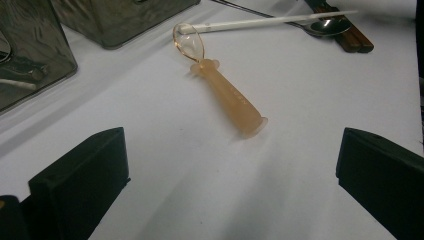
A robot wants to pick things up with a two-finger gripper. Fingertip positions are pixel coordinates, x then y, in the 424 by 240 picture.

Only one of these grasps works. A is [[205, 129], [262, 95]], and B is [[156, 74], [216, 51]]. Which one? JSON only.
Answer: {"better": "A", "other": "misses"}

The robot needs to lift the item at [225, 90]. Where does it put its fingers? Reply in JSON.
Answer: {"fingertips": [[204, 103], [242, 87]]}

